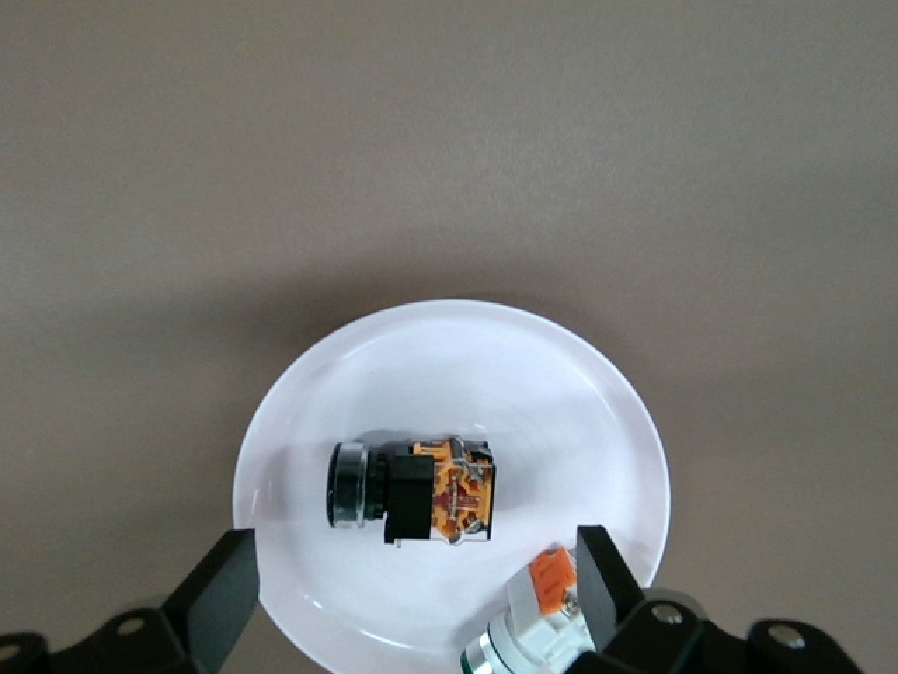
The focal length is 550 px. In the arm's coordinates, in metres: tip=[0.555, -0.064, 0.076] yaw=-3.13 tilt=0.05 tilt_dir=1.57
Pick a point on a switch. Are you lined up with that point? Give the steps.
Switch: at (416, 490)
Spot straight below the gripper: (424, 463)
Gap right in the picture ~ -0.003 m
Gap up in the picture ~ -0.010 m
Picture right, in the arm's axes = (cos(yaw), sin(yaw)) = (cos(-3.13), sin(-3.13)) = (-1.000, -0.012)
Picture up, in the arm's axes = (-sin(yaw), cos(yaw)) = (0.012, -1.000)
Move = gap right * picture right + gap up * picture up = -0.003 * (-1.000, -0.012) + (-0.010) * (0.012, -1.000) = (0.003, 0.010) m
Target = tip + move = (0.555, -0.064) + (0.003, 0.010) = (0.558, -0.054) m
Length of the move = sqrt(0.003**2 + 0.010**2) = 0.010 m
Lined up (within 0.02 m)? 0.010 < 0.02, so yes
